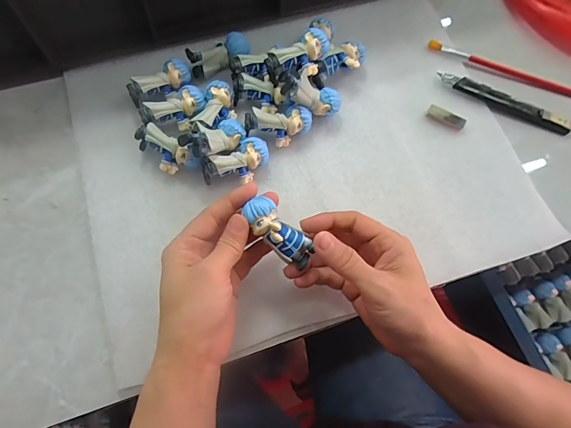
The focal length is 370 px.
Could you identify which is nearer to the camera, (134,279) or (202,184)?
(134,279)

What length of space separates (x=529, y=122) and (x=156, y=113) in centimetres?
37.1

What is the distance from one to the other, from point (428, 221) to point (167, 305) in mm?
244

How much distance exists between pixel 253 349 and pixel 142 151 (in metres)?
0.205

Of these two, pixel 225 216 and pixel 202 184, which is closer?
pixel 225 216

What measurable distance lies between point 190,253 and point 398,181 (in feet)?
0.699

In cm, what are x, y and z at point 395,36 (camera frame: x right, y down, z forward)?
(12.0, -19.6, 42.5)

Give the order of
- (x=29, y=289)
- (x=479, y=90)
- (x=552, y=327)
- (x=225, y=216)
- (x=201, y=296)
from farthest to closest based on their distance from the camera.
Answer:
(x=552, y=327) > (x=479, y=90) > (x=29, y=289) > (x=225, y=216) > (x=201, y=296)

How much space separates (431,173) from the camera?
372 millimetres

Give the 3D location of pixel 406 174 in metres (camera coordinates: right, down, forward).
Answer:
(0.115, -0.037, 0.368)

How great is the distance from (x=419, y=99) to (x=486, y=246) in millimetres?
160

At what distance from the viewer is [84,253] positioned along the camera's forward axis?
310mm

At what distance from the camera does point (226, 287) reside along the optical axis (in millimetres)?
240

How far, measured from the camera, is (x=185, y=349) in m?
0.224

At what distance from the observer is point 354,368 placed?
50.8 cm

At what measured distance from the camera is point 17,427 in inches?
10.62

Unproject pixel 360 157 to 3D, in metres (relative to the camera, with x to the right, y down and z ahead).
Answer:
(0.072, -0.054, 0.369)

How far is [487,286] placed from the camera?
50.5 cm

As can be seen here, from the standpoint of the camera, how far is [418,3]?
1.462 ft

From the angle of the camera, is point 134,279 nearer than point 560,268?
Yes

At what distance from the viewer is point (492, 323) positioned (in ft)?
1.685

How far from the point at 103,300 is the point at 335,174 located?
0.770 ft

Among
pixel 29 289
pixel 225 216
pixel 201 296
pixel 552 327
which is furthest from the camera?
pixel 552 327
